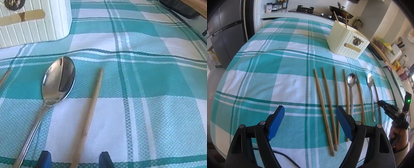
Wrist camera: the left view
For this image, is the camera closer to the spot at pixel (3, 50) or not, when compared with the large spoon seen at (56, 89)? No.
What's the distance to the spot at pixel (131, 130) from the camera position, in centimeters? Roughly 15.0 cm.
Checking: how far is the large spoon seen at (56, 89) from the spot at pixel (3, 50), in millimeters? Roughly 185 mm.
